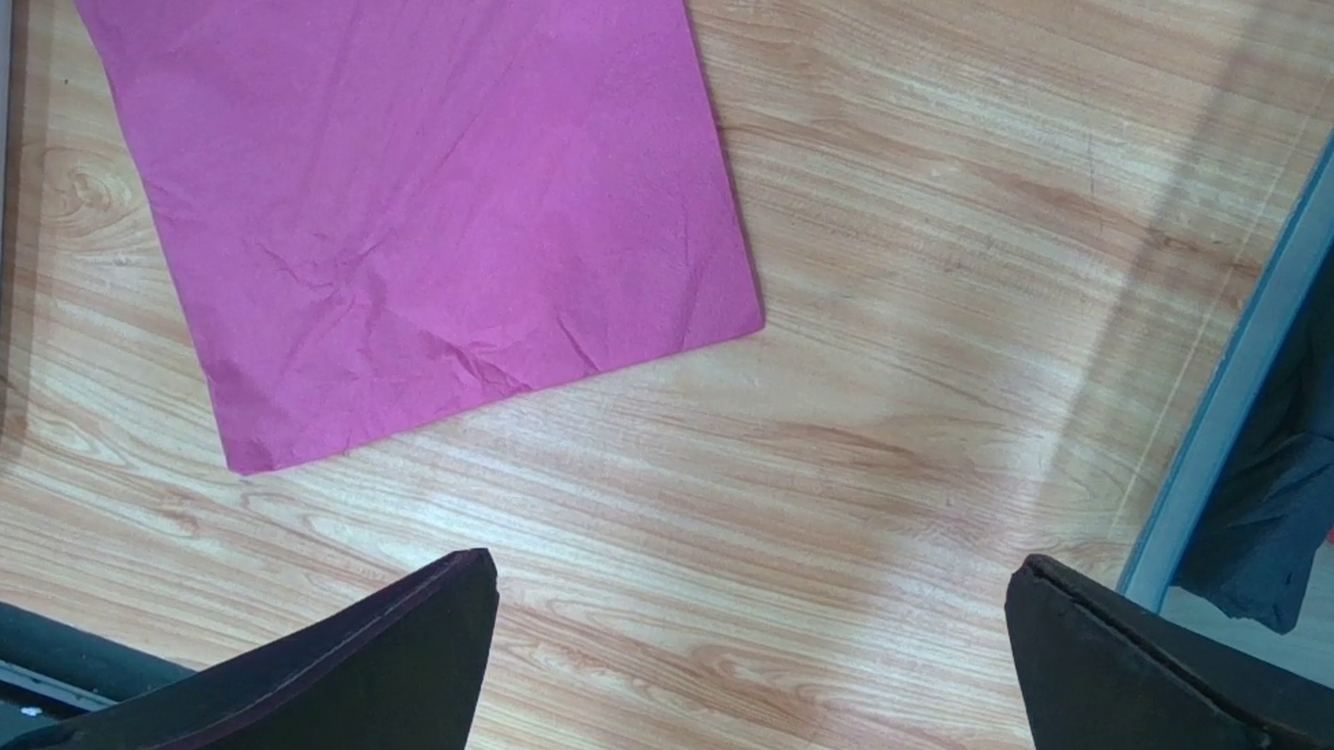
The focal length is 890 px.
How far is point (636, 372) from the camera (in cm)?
30.1
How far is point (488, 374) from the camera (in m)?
0.301
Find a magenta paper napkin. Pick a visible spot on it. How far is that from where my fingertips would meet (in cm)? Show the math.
Where the fingertips would meet: pixel (746, 571), depth ≈ 14.9 cm
Magenta paper napkin: pixel (422, 144), depth ≈ 29.3 cm
Ahead = object depth − fingertip depth = 29.3 − 14.9 = 14.4 cm
Right of the fingertips ≈ -10.8 cm
Down from the fingertips ≈ -12.5 cm
Total distance = √(ahead² + right² + down²) = √(14.4² + (-10.8)² + (-12.5)²) = 21.9 cm
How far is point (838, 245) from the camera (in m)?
0.286
